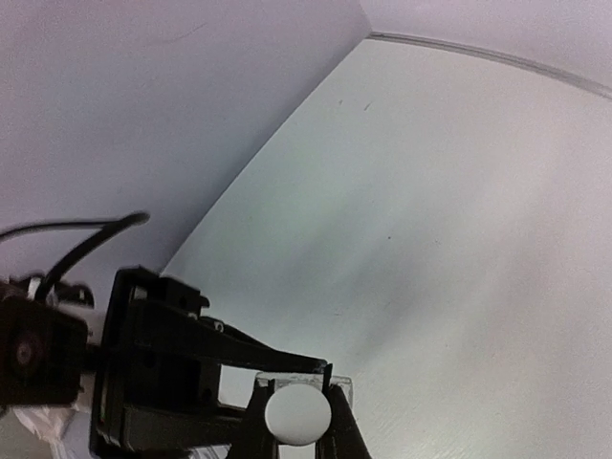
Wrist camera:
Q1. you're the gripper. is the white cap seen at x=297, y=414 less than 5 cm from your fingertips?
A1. yes

